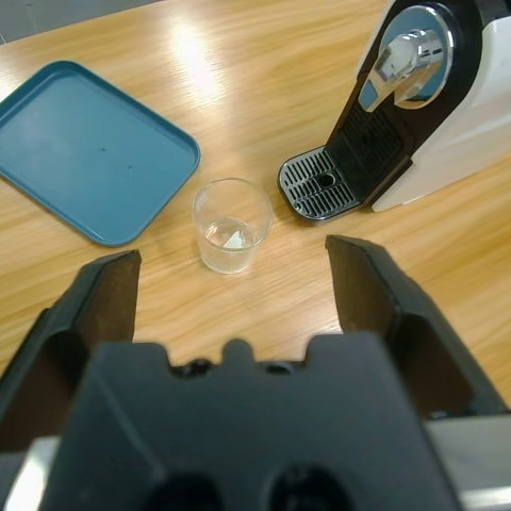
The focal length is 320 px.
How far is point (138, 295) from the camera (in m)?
0.34
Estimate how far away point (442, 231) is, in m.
0.38
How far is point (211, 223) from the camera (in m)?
0.35
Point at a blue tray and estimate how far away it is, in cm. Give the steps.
Location: (73, 141)
Edge pixels: (45, 205), (123, 92)
Size in the image = sqrt((123 - 45)^2 + (205 - 92)^2) = 137 px
Physical size: about 17.3 cm
Depth = focal length * physical size / size in the image = 320 * 17.3 / 137 = 40.4 cm
